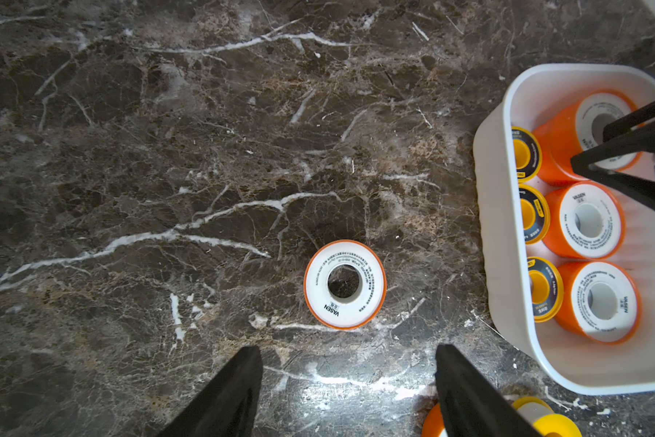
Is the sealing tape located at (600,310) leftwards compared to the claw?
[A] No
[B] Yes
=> [A] No
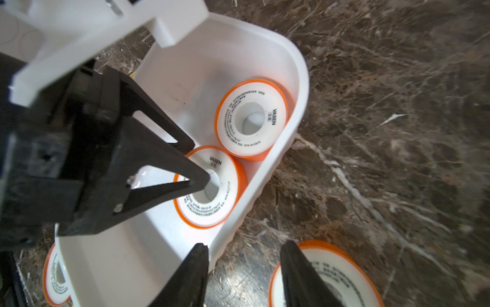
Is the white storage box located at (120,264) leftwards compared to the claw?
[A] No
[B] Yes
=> [B] Yes
